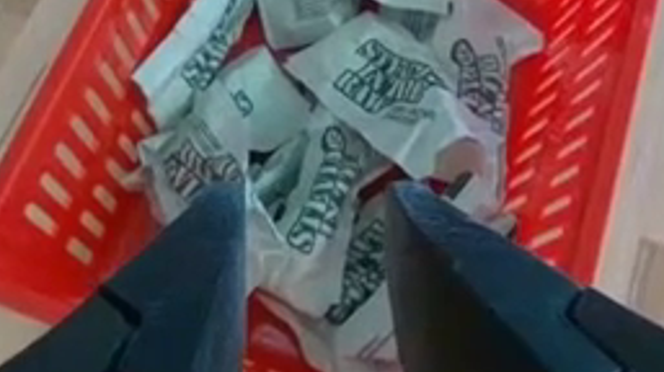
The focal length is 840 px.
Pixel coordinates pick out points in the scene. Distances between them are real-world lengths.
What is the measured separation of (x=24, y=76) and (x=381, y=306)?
0.386ft

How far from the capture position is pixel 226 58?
222 millimetres

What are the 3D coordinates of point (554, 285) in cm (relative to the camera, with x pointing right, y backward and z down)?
(1.9, -7.8, 0.9)

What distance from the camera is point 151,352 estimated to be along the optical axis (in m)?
0.066

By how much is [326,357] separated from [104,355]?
0.441ft

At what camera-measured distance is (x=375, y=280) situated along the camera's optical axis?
19.9 cm

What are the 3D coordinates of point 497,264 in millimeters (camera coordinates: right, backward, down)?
(15, -82, 7)

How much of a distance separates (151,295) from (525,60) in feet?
0.588

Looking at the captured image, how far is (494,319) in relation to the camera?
72mm

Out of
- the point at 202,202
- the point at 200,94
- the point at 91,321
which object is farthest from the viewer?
the point at 200,94

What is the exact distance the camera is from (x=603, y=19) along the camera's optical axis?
20.0 cm

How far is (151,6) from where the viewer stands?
19.4 centimetres

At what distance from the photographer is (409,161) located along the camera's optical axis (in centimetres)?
18.9

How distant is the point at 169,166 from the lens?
0.202 m

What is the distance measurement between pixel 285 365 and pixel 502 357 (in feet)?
0.433

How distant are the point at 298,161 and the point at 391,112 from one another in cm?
2.7

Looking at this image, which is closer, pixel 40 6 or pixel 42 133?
pixel 42 133

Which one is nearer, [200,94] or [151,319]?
[151,319]

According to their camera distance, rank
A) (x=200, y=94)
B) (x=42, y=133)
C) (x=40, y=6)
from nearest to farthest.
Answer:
(x=42, y=133), (x=200, y=94), (x=40, y=6)

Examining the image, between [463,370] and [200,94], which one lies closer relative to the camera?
[463,370]

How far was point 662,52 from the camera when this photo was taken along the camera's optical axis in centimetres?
24.5

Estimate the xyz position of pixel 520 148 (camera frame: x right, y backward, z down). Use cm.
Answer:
(4.8, -22.2, -1.0)

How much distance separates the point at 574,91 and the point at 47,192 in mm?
122
